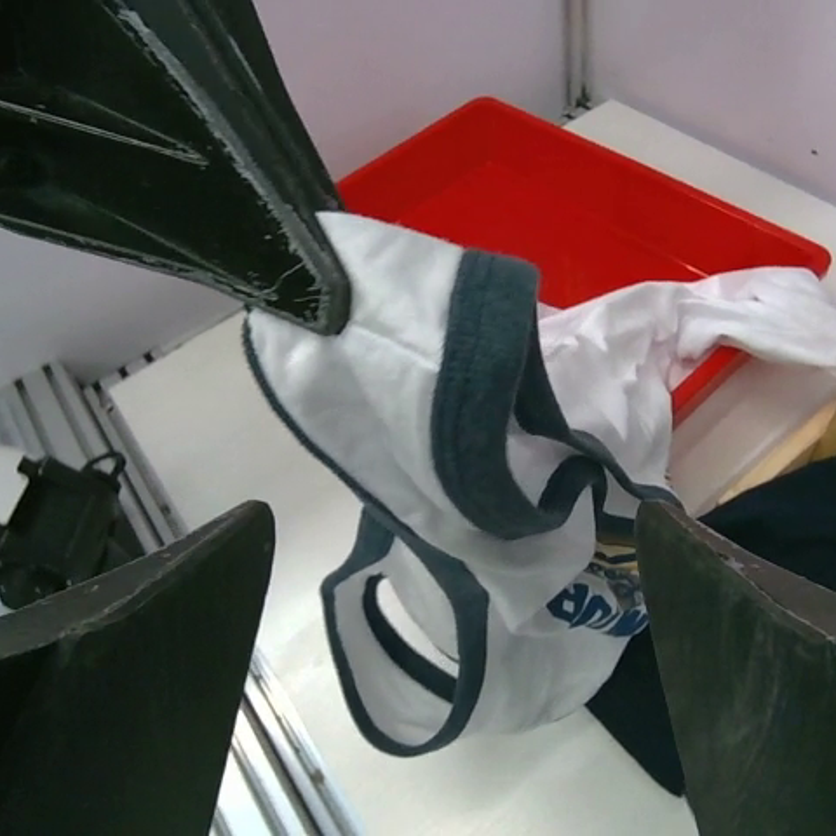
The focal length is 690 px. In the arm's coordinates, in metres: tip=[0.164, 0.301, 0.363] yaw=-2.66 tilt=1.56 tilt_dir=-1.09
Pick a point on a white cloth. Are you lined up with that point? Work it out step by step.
White cloth: pixel (495, 425)
Where the gripper would land if lowered straight down: (453, 516)
Error right in the image ≈ 0.012 m
Error up in the image ≈ 0.007 m
Image right, in the arm's axes = (cos(yaw), sin(yaw)) = (cos(-2.66), sin(-2.66)) = (-0.886, -0.463)
Image up, in the arm's axes = (-sin(yaw), cos(yaw)) = (0.463, -0.886)
Move = error right · image right + error up · image up = 0.012 · (-0.886, -0.463) + 0.007 · (0.463, -0.886) = (-0.007, -0.012) m
Goal = tip + move = (0.164, 0.301) + (-0.007, -0.012) = (0.157, 0.289) m
Distance to move = √((-0.007)² + (-0.012)²) = 0.014 m
Lined up (within 0.02 m)? 0.014 < 0.02, so yes
